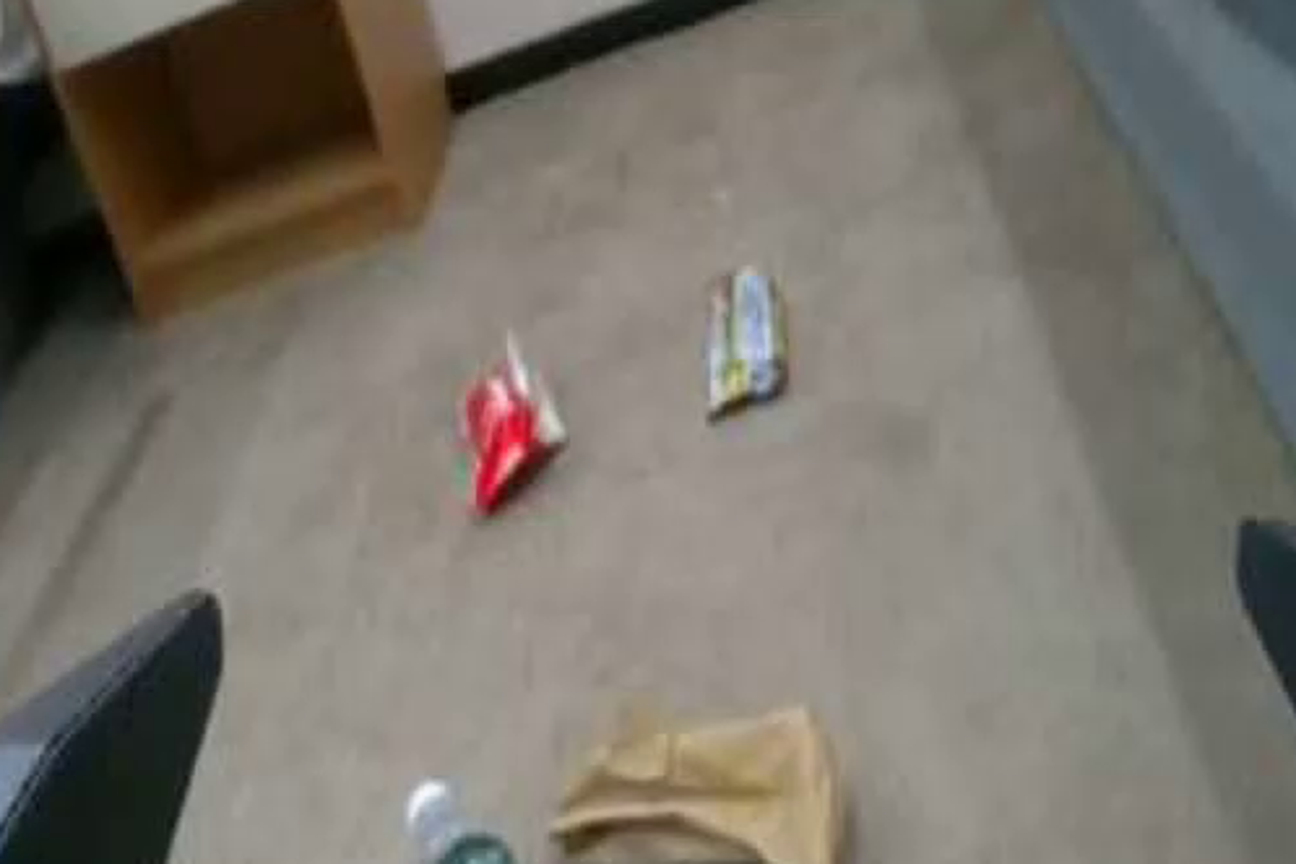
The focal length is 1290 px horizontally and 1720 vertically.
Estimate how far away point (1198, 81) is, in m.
0.823
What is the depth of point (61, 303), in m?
1.907
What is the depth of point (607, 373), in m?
1.242
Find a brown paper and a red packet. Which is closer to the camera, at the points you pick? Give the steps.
Brown paper: at (740, 792), depth ≈ 74.4 cm
Red packet: at (506, 415), depth ≈ 114.5 cm
Comparison: 74.4 < 114.5
Closer: brown paper
